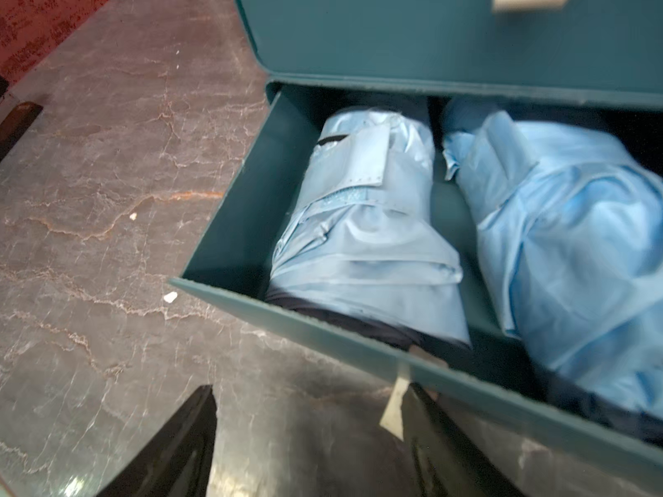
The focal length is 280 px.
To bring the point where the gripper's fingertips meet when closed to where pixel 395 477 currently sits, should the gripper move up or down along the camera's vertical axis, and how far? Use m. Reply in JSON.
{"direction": "down", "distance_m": 0.039}

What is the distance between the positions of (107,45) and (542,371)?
52.4 centimetres

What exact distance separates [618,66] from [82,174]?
34.1 cm

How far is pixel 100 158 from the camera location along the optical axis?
0.237 meters

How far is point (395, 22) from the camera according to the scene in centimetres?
9.2

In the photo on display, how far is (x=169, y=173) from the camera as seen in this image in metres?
0.216

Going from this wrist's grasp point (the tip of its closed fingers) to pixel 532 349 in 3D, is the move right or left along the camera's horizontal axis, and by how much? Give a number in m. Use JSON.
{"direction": "right", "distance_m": 0.083}

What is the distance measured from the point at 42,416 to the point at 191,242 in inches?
4.85

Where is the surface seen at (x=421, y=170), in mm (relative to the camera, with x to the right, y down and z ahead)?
(43, -36, 141)

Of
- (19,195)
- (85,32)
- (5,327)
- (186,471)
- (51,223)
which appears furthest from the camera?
(85,32)

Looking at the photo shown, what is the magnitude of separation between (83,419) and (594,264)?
0.783ft

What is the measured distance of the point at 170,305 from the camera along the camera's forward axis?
16.5cm

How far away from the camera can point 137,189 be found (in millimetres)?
213

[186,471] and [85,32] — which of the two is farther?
[85,32]

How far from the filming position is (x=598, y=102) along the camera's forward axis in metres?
0.094

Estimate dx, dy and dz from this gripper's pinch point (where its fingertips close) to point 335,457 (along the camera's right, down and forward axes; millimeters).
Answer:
(10, 36, 29)

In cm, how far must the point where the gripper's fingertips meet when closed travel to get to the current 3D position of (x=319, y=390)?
4.4

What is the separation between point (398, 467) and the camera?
0.121m

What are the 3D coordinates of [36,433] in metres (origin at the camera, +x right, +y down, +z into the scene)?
(-0.166, 0.097, 0.142)

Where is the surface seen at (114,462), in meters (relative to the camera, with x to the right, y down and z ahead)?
(-0.110, 0.101, 0.132)

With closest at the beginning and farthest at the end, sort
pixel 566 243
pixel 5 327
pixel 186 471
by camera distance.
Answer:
pixel 186 471, pixel 566 243, pixel 5 327

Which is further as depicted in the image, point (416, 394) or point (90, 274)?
point (90, 274)

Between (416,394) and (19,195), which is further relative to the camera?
(19,195)

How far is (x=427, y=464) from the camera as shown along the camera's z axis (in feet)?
0.253

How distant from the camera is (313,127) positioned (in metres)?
0.167

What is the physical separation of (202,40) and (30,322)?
12.00 inches

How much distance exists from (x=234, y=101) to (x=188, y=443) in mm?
249
